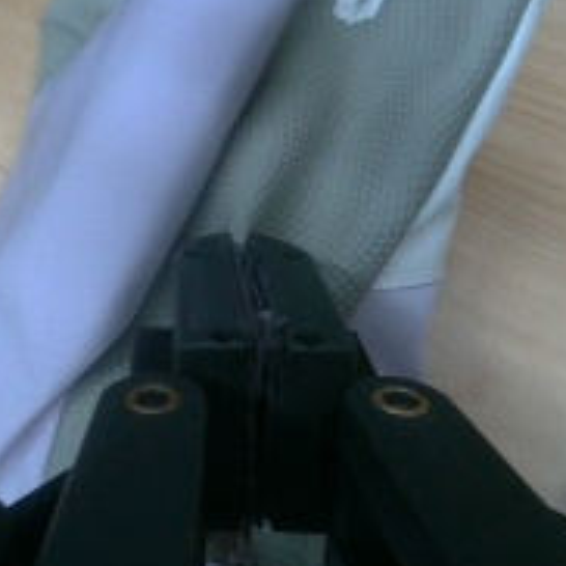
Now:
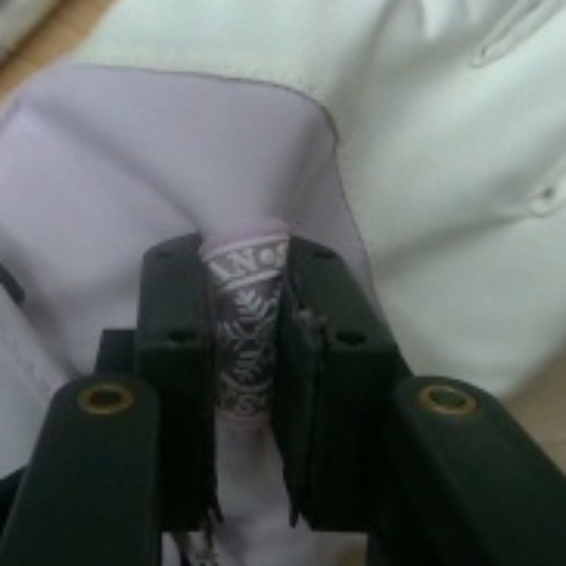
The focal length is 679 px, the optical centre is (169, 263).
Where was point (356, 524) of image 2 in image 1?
on the gripper
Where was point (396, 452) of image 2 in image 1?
on the gripper
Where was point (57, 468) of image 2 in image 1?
on the gripper
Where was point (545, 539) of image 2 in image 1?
on the gripper
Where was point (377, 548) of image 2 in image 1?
on the gripper
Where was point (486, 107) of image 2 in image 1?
out of view
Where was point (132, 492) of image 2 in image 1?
on the gripper
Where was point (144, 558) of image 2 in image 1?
on the gripper
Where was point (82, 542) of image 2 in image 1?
on the gripper
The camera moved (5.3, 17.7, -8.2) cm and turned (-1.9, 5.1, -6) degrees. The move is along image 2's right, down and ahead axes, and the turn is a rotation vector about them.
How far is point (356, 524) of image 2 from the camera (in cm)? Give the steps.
Match in image 1: it moves with the camera, so can't triangulate
Estimated depth ≈ 8.1 cm
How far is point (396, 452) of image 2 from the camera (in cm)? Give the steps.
Match in image 1: it moves with the camera, so can't triangulate
Estimated depth ≈ 7.0 cm
